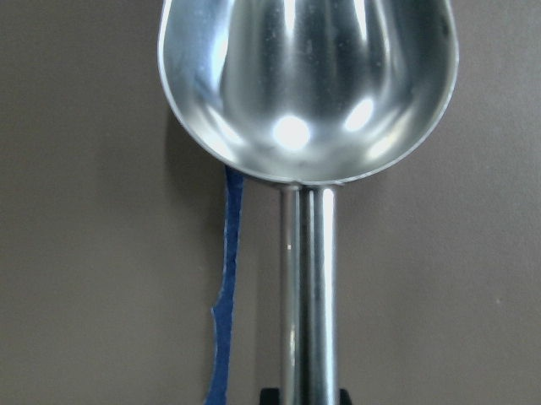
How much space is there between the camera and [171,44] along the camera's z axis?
0.136 m

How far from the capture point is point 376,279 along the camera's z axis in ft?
0.571

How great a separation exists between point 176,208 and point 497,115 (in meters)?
0.147

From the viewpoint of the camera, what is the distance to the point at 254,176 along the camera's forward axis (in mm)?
124

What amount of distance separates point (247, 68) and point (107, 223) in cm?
9.0

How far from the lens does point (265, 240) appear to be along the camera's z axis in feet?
0.568

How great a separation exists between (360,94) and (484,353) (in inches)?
5.06

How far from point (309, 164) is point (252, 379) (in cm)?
10.1

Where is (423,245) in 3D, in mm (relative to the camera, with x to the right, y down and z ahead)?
(67, 20, 174)

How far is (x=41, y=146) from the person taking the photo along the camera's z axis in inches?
6.76

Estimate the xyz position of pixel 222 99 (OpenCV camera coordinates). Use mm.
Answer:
(-19, -39, 150)

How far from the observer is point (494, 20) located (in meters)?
0.169

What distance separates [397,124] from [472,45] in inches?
2.36

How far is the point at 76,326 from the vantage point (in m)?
0.175

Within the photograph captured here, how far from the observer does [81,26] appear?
17.0 cm

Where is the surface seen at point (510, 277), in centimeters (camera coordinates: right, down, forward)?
(10.7, 3.4, 17.4)

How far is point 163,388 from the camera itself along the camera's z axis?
17.6 centimetres

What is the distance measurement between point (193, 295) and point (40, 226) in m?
0.074
